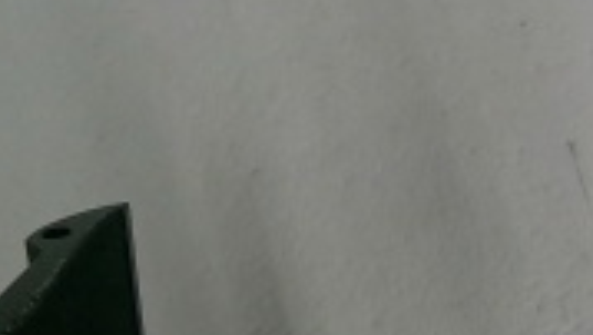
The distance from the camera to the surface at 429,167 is 16 cm.
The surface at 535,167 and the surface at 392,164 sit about 3 cm from each other.
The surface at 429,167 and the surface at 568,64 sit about 4 cm from each other.
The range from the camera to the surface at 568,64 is 16 cm.
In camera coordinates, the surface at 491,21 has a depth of 16 cm.
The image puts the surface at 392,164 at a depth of 16 cm.
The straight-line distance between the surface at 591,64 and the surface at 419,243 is 6 cm.
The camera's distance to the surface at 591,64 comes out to 16 cm.
